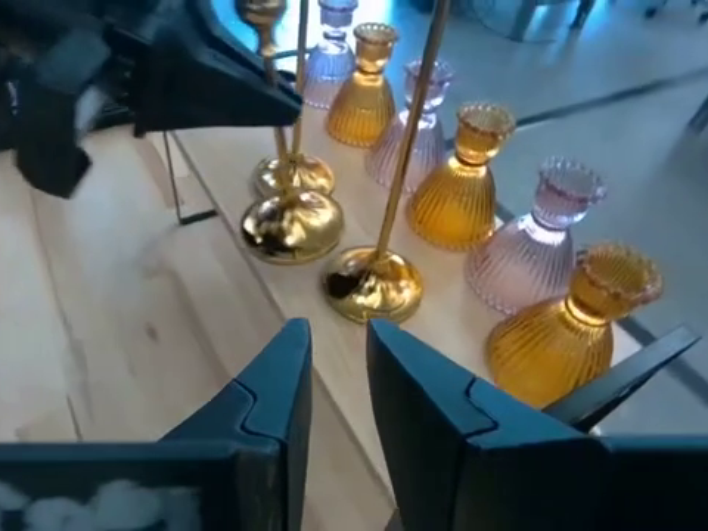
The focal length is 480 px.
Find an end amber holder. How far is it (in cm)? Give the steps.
Position in the image: (549, 345)
Endpoints: (554, 299), (610, 363)
Size in pixels = sqrt((610 - 554)**2 + (363 - 299)**2) = 85 px
Real size ~ 4.5 cm
Depth = focal length * real size / size in pixels = 480 * 4.5 / 85 = 25.4 cm
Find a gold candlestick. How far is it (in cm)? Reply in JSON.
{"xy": [372, 282], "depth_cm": 30.9}
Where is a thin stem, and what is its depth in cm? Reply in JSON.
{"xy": [425, 67], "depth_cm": 21.5}
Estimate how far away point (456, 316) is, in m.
0.313
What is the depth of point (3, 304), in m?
0.472
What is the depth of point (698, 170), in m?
2.141
